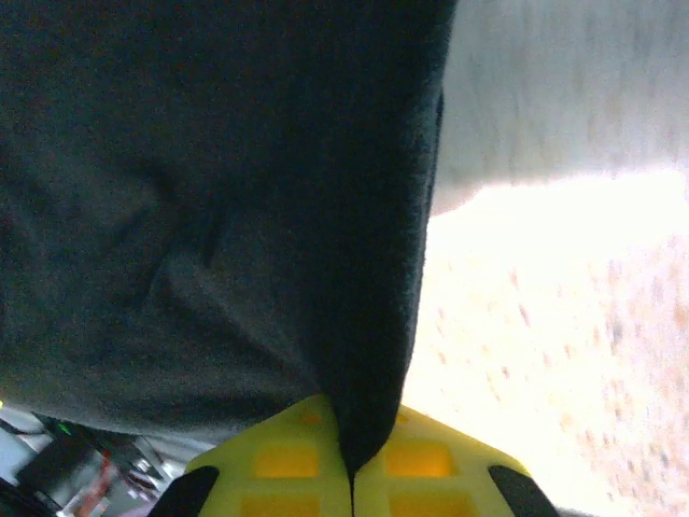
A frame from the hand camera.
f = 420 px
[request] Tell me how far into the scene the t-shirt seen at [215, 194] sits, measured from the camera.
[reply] roughly 154 millimeters
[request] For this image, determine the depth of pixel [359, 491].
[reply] roughly 59 millimeters
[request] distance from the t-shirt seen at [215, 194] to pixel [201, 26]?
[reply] roughly 55 millimeters
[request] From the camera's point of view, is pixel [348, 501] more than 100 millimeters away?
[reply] no
